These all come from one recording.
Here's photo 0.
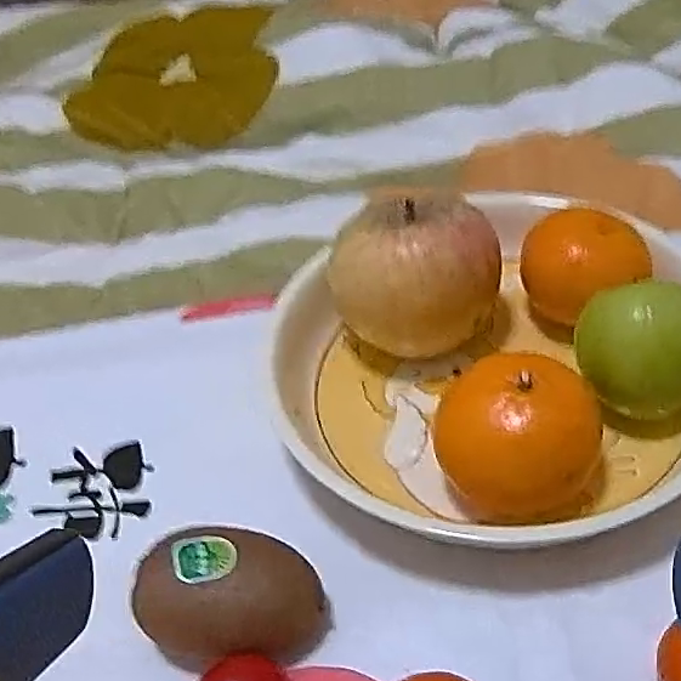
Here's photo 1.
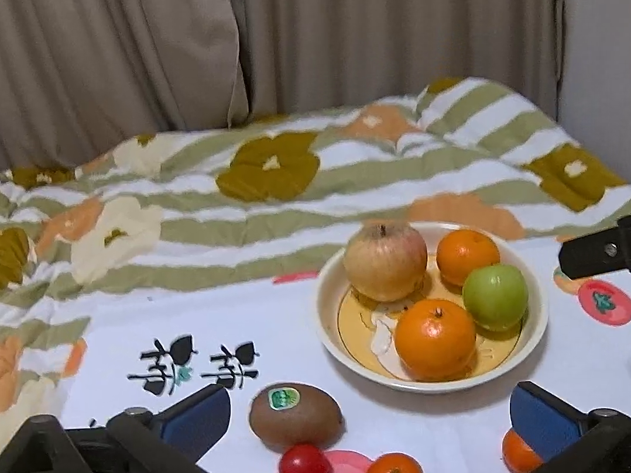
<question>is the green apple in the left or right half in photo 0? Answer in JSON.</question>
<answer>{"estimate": "right"}</answer>
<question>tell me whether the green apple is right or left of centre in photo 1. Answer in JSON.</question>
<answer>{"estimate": "right"}</answer>
